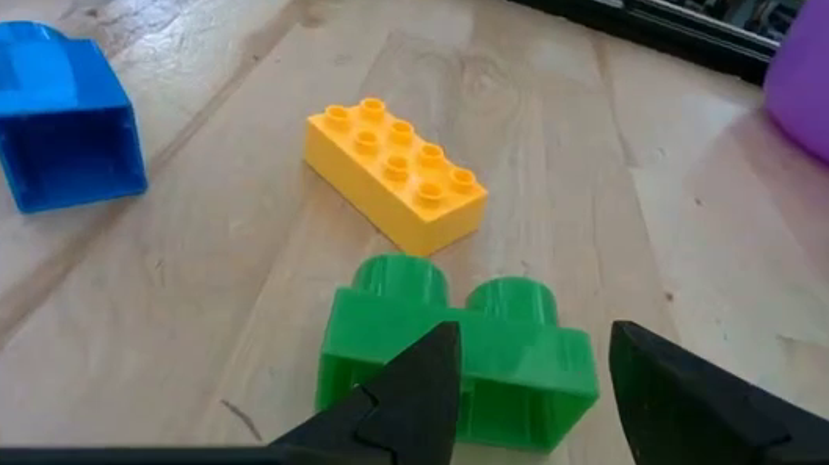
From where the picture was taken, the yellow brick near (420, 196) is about 16.2 centimetres away.
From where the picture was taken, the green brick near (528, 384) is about 11.5 centimetres away.
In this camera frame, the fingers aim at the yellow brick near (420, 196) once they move up.
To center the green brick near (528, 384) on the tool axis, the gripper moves 0.0 centimetres to the left and 1.2 centimetres down.
